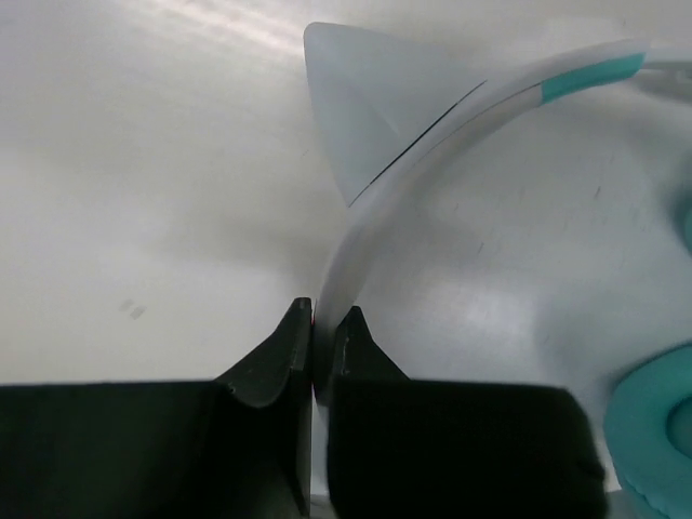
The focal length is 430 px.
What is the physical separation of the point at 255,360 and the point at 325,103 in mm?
88

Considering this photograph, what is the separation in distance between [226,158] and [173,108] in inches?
0.93

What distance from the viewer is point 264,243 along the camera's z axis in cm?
16.2

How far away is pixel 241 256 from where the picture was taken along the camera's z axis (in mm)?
164

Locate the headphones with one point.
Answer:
(465, 108)

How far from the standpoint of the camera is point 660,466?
0.472 feet

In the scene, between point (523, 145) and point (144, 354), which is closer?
point (523, 145)

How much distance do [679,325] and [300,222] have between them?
0.16 m

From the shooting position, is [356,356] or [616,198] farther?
[616,198]

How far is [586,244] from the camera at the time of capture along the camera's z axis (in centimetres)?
16.0

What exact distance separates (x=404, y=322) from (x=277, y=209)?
0.07m

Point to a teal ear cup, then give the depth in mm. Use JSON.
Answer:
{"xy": [654, 433], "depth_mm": 152}

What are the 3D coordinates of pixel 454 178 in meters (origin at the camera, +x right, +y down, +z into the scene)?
(0.039, -0.030, 0.151)

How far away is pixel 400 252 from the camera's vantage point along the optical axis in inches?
6.39

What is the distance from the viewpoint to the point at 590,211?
15.4 cm

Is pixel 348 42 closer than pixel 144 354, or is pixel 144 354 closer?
pixel 348 42

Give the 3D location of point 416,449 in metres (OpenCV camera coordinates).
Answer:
(0.005, 0.014, 0.031)

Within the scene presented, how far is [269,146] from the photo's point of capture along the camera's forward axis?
0.485 feet

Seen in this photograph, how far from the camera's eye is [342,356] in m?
0.09
